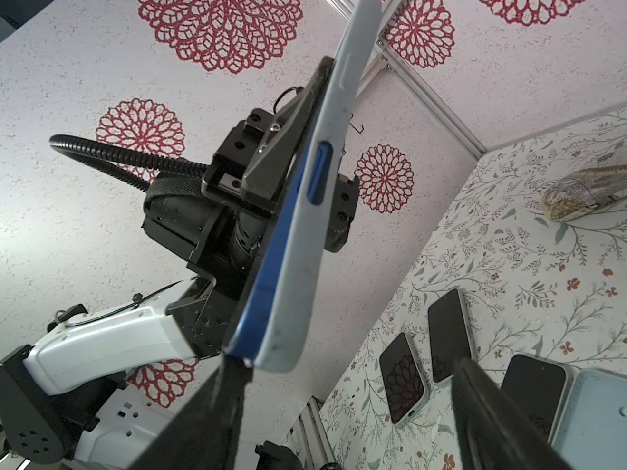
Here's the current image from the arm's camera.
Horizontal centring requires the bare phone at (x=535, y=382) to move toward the left.
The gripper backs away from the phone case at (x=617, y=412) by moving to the left.
